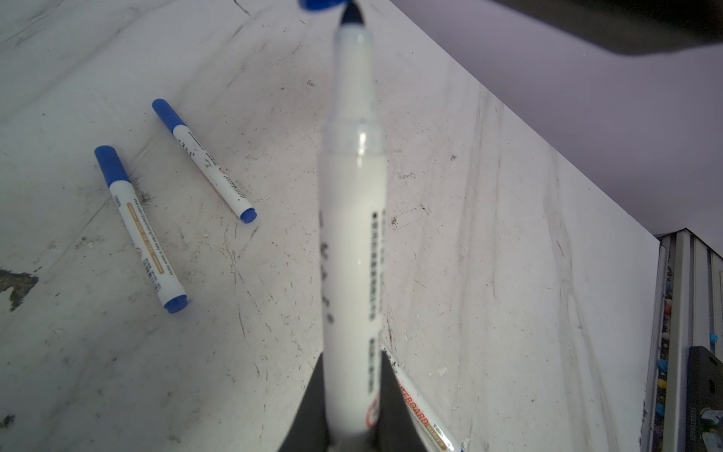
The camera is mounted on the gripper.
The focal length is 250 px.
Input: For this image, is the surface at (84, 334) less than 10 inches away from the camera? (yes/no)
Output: yes
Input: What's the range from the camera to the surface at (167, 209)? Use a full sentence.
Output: Measured from the camera, the surface at (167, 209) is 8.1 inches away.
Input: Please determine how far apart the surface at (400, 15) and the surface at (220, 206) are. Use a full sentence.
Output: In the real scene, the surface at (400, 15) and the surface at (220, 206) are separated by 18.0 inches, point to point.
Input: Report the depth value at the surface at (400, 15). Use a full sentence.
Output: Relative to the camera, the surface at (400, 15) sits at a depth of 18.1 inches.
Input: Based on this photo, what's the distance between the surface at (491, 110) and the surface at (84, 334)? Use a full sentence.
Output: The real-world distance between the surface at (491, 110) and the surface at (84, 334) is approximately 20.5 inches.
